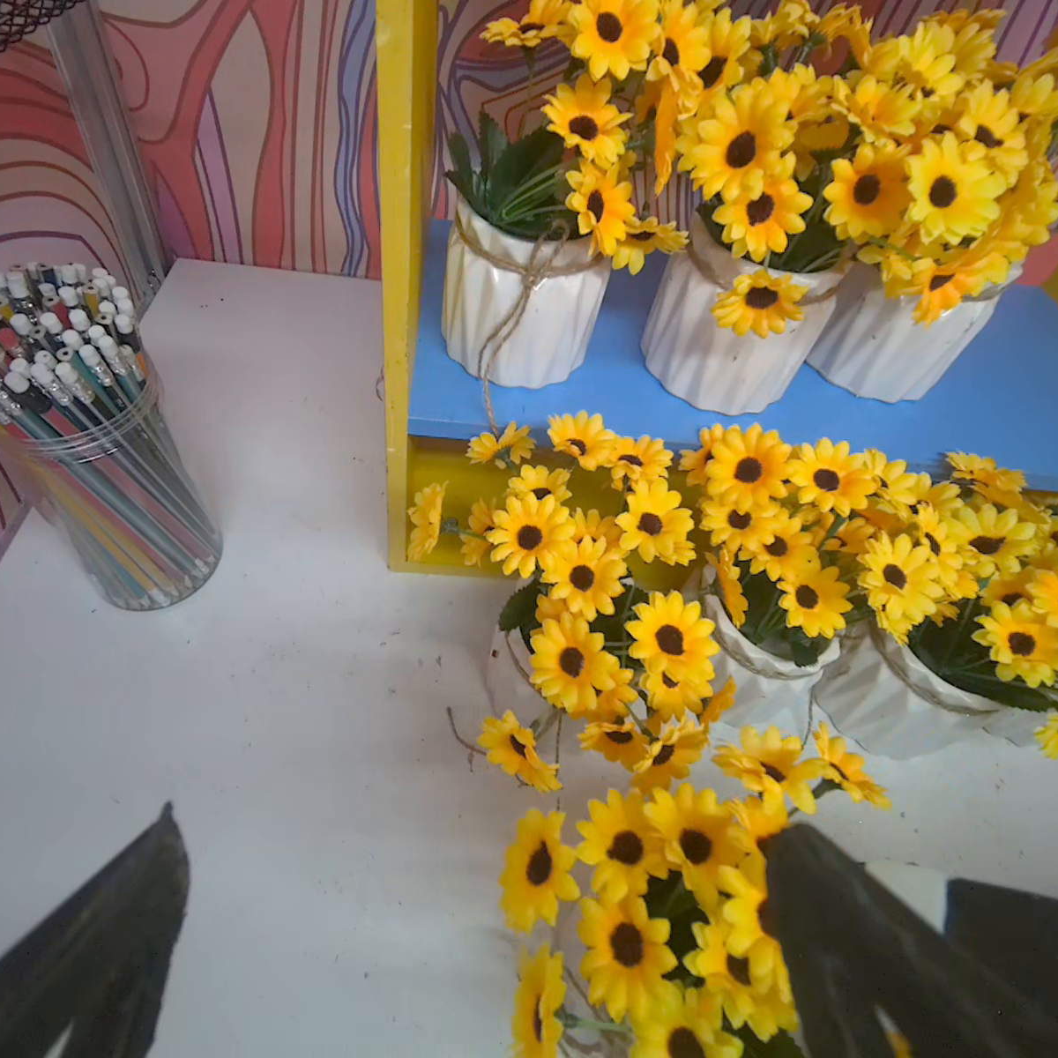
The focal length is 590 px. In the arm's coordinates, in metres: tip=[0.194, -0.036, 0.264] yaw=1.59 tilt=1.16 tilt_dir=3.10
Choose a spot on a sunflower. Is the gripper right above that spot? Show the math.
Sunflower: pixel (624, 964)
Going straight down, the gripper lands at: (403, 982)
Gap right in the image ≈ 0.061 m
Gap up in the image ≈ -0.005 m, after correcting for the viewing angle (in raw pixels, the point is above the landing spot)
Image right, in the arm's axes = (cos(yaw), sin(yaw)) = (cos(1.59), sin(1.59)) = (-0.019, 1.000)
Image up, in the arm's axes = (-sin(yaw), cos(yaw)) = (-1.000, -0.019)
Move = gap right × image right + gap up × image up = 0.061 × (-0.019, 1.000) + (-0.005) × (-1.000, -0.019) = (0.004, 0.061) m
Goal = tip + move = (0.194, -0.036) + (0.004, 0.061) = (0.198, 0.025) m
Distance to move = √(0.004² + 0.061²) = 0.061 m
Lined up (within 0.02 m)? 0.061 ≥ 0.02, so no
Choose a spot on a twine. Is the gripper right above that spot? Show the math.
Twine: pixel (548, 244)
Going straight down, the gripper lands at: (403, 982)
Gap right in the image ≈ 0.039 m
Gap up in the image ≈ 0.247 m
Image right, in the arm's axes = (cos(yaw), sin(yaw)) = (cos(1.59), sin(1.59)) = (-0.019, 1.000)
Image up, in the arm's axes = (-sin(yaw), cos(yaw)) = (-1.000, -0.019)
Move = gap right × image right + gap up × image up = 0.039 × (-0.019, 1.000) + 0.247 × (-1.000, -0.019) = (-0.248, 0.034) m
Goal = tip + move = (0.194, -0.036) + (-0.248, 0.034) = (-0.054, -0.002) m
Distance to move = √((-0.248)² + 0.034²) = 0.250 m
Lined up (within 0.02 m)? 0.250 ≥ 0.02, so no
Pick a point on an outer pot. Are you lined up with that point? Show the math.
Outer pot: pixel (542, 350)
Going straight down, the gripper lands at: (403, 982)
Gap right in the image ≈ 0.048 m
Gap up in the image ≈ 0.246 m
Image right, in the arm's axes = (cos(yaw), sin(yaw)) = (cos(1.59), sin(1.59)) = (-0.019, 1.000)
Image up, in the arm's axes = (-sin(yaw), cos(yaw)) = (-1.000, -0.019)
Move = gap right × image right + gap up × image up = 0.048 × (-0.019, 1.000) + 0.246 × (-1.000, -0.019) = (-0.247, 0.043) m
Goal = tip + move = (0.194, -0.036) + (-0.247, 0.043) = (-0.053, 0.007) m
Distance to move = √((-0.247)² + 0.043²) = 0.251 m
Lined up (within 0.02 m)? 0.251 ≥ 0.02, so no
